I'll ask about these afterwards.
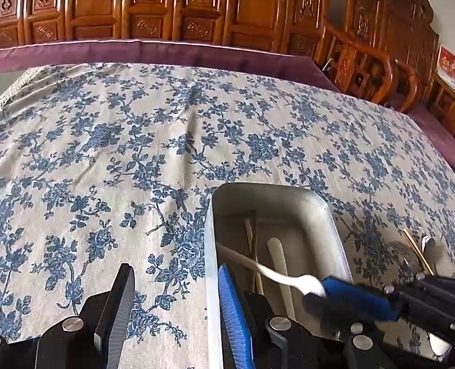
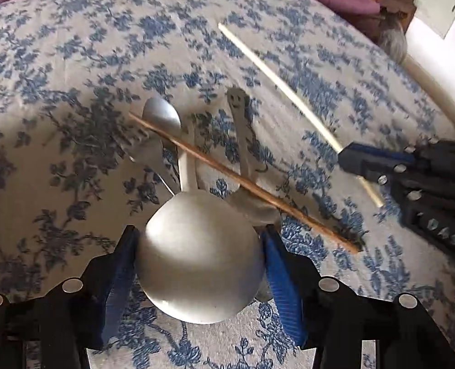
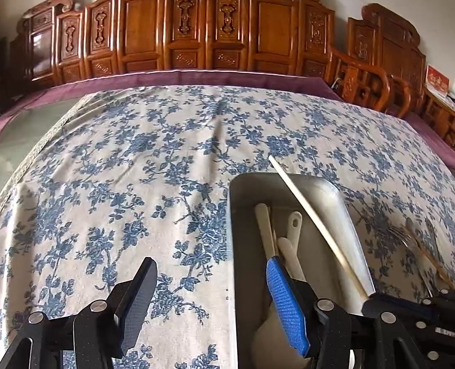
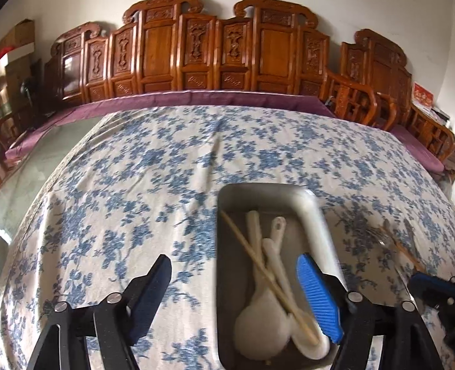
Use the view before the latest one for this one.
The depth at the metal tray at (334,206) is 23.1 centimeters.
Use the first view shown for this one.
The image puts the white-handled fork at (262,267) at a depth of 25.2 centimeters.
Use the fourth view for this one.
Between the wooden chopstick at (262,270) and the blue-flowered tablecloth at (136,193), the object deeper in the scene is the blue-flowered tablecloth.
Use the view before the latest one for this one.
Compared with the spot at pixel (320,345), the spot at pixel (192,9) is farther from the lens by 86.9 centimeters.
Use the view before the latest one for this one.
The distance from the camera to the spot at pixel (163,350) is 15.0 centimeters.
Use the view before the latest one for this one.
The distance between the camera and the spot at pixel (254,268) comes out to 21.5 centimeters.
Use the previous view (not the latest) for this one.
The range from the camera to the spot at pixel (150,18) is 93.6 centimeters.
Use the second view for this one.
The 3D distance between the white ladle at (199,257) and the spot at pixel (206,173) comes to 10.8 centimeters.
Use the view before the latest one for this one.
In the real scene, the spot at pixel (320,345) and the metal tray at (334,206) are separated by 19.5 centimeters, point to point.
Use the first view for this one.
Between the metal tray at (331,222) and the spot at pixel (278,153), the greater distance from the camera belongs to the spot at pixel (278,153).
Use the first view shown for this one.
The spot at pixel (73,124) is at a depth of 37.4 centimeters.
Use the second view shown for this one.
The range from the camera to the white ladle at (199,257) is 11.1 centimeters.
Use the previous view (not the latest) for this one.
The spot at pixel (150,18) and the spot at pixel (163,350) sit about 134.9 centimeters from each other.
